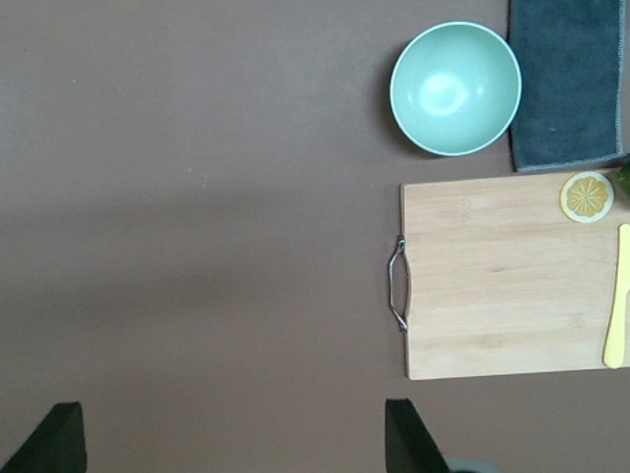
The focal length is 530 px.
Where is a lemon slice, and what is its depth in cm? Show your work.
Location: (588, 192)
Opposite edges: (560, 196), (612, 196)
Apparent size = 612 - 560 = 52 px
Real size ≈ 5.8 cm
Distance = focal length · real size / apparent size = 530 · 5.8 / 52 = 59.1 cm
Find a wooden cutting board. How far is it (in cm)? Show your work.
Location: (511, 280)
Opposite edges: (545, 175), (554, 370)
Apparent size = √((554 - 545)² + (370 - 175)²) = 195 px
Real size ≈ 23.4 cm
Distance = focal length · real size / apparent size = 530 · 23.4 / 195 = 63.6 cm
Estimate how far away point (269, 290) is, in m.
0.62
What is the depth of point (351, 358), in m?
0.64
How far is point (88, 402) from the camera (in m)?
0.65
